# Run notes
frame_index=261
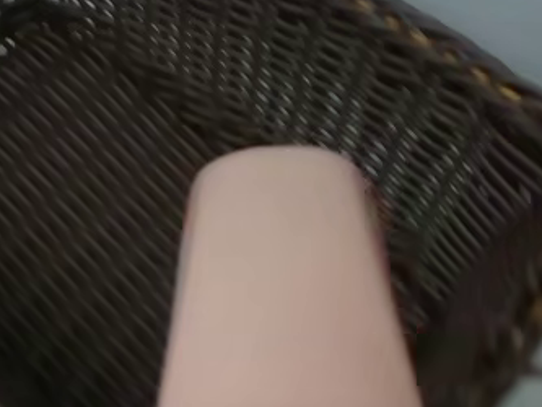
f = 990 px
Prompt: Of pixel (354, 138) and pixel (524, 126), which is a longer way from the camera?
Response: pixel (354, 138)

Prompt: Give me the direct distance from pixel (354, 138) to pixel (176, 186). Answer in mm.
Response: roughly 83 millimeters

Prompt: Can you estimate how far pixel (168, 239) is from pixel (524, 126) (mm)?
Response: roughly 160 millimeters

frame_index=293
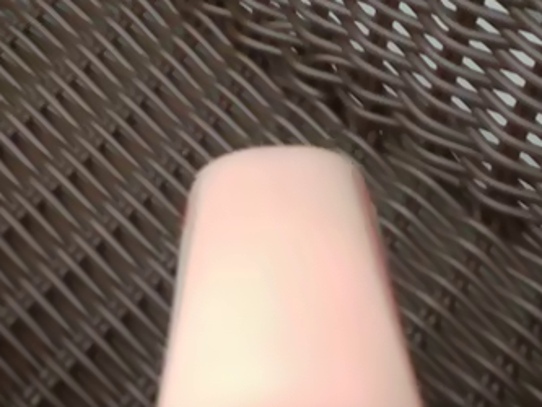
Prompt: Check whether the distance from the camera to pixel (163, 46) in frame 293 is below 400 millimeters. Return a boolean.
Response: true

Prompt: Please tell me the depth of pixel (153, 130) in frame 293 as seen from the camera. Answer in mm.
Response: roughly 320 millimeters

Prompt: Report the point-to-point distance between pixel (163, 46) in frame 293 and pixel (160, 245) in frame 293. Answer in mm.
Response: roughly 73 millimeters

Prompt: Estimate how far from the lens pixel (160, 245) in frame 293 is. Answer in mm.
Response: roughly 302 millimeters

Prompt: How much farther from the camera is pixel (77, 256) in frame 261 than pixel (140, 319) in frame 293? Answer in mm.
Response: 130 millimeters

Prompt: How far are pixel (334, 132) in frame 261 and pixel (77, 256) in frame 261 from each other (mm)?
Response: roughly 122 millimeters

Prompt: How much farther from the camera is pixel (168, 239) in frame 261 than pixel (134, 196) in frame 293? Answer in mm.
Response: 117 millimeters

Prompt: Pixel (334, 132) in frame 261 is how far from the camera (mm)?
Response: roughly 427 millimeters

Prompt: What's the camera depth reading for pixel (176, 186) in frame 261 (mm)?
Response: roughly 442 millimeters

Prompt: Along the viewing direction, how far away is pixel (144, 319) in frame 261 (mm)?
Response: roughly 408 millimeters

